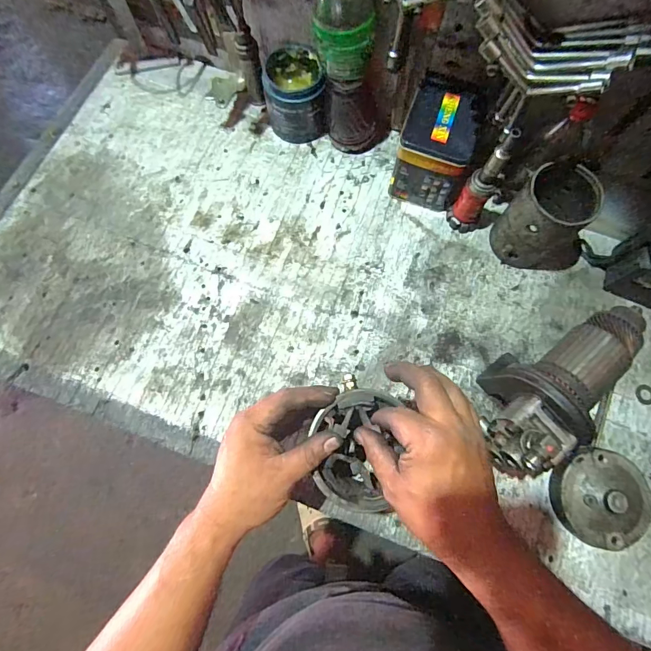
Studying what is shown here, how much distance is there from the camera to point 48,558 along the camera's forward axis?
4.172 feet

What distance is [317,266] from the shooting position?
0.596 metres

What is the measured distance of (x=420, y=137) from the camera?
510 mm

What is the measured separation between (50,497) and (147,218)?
1153 mm

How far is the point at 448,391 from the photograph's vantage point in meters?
0.359

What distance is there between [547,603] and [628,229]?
0.516 meters

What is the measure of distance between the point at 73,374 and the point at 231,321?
0.708 ft

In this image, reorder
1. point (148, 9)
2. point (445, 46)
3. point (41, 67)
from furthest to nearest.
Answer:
point (41, 67)
point (148, 9)
point (445, 46)

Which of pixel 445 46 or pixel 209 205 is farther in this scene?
pixel 209 205

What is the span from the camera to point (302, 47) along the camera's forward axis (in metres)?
0.573

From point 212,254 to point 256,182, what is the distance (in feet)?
0.444

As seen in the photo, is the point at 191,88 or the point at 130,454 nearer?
the point at 191,88

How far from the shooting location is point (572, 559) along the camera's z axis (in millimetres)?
501

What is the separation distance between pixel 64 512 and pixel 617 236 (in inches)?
62.70

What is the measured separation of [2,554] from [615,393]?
165.0 centimetres

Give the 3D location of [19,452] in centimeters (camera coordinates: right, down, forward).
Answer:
(-100.2, 41.3, 140.5)

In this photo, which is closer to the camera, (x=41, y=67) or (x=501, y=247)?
(x=501, y=247)

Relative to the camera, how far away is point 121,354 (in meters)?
0.568

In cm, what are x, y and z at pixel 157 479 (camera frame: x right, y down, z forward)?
(-54.2, 49.3, 136.9)

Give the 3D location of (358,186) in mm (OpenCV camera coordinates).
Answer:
(53, -220, 629)

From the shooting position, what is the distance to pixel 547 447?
15.18 inches

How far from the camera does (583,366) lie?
1.445 ft

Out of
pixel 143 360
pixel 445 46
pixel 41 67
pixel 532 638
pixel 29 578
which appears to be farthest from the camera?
pixel 29 578
